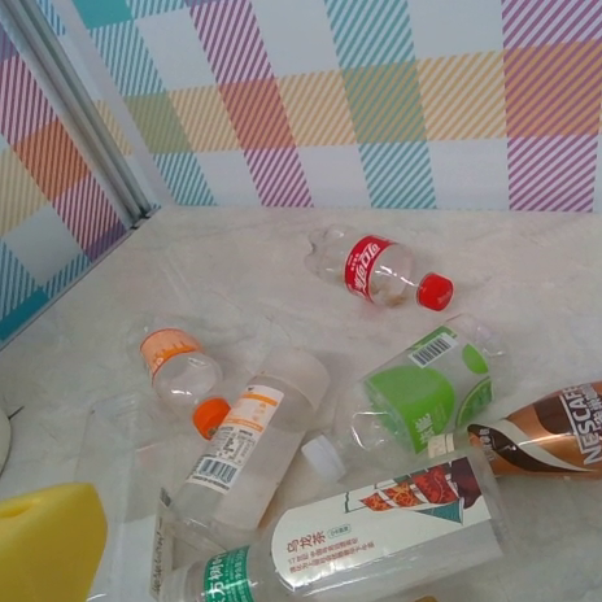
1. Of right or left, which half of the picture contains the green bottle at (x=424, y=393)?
right
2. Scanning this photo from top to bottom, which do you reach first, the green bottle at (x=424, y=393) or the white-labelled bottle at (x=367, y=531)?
the green bottle
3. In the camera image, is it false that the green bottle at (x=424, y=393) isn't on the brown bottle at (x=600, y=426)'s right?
no
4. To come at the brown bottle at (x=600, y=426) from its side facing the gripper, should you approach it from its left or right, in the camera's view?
left
